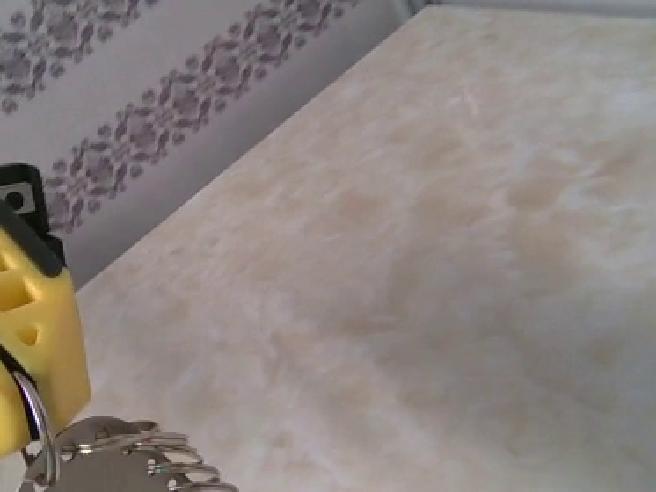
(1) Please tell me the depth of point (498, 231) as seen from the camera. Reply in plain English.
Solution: Roughly 48.1 cm.
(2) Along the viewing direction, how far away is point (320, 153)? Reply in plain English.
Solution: 67.8 cm.
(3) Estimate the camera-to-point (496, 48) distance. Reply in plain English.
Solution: Roughly 67.0 cm from the viewpoint.
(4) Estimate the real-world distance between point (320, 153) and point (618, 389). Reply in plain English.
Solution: 39.4 cm
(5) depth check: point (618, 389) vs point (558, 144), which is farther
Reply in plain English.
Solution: Looks like point (558, 144).
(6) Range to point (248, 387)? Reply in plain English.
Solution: That's 47.7 cm.
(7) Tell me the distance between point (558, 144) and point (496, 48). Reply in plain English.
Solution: It's about 18.6 cm.
